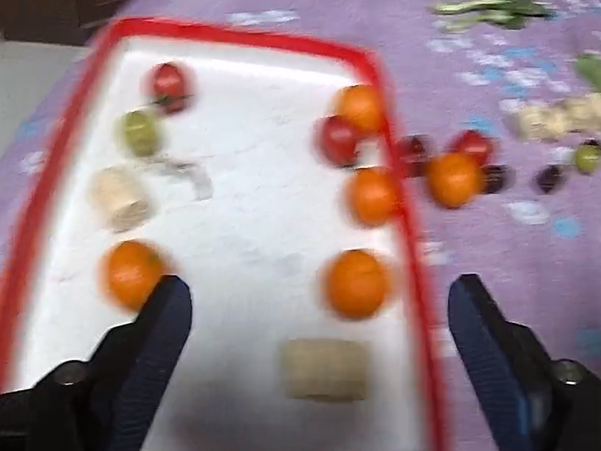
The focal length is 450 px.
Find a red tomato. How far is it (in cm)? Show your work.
Location: (339, 138)
Edges: (332, 163), (342, 117)
Size in the image = sqrt((342 - 332)**2 + (163 - 117)**2) = 47 px
Actual size ~ 3.0 cm
Distance from the camera = focal length * actual size / size in the image = 450 * 3.0 / 47 = 28.7 cm
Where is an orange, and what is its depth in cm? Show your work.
Location: (359, 284)
Edges: (332, 260), (379, 307)
Size in the image = sqrt((379 - 332)**2 + (307 - 260)**2) = 66 px
Actual size ~ 3.3 cm
Distance from the camera = focal length * actual size / size in the image = 450 * 3.3 / 66 = 22.5 cm
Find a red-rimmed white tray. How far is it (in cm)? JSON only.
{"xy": [249, 251], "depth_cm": 23.9}
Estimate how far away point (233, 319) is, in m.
0.212
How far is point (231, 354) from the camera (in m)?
0.200
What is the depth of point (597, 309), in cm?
25.4
